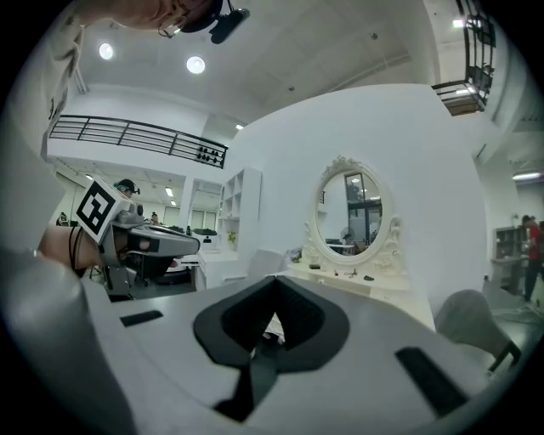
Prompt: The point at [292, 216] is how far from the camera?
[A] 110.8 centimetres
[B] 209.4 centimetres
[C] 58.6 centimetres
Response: [A] 110.8 centimetres

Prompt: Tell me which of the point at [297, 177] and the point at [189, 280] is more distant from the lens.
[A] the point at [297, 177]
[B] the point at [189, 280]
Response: [B] the point at [189, 280]

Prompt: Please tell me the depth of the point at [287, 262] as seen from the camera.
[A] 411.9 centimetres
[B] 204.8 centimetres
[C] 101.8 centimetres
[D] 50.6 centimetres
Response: [C] 101.8 centimetres

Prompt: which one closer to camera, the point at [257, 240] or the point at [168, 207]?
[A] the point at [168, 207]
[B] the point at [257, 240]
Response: [B] the point at [257, 240]

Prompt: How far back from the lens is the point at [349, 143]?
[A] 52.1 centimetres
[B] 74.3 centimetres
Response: [B] 74.3 centimetres

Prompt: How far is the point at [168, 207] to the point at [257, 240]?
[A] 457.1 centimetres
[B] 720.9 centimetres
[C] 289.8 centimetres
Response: [A] 457.1 centimetres

